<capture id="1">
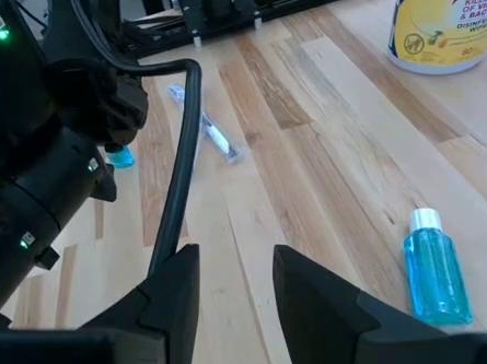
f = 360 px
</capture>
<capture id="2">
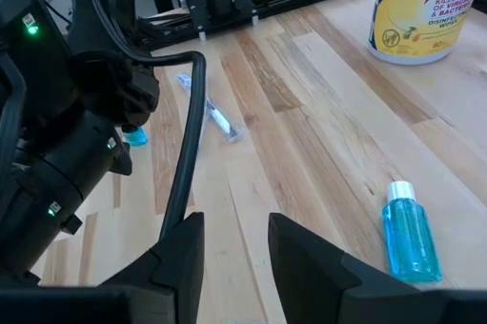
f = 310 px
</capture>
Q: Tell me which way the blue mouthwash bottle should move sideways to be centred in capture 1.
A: left
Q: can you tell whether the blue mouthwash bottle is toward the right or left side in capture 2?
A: right
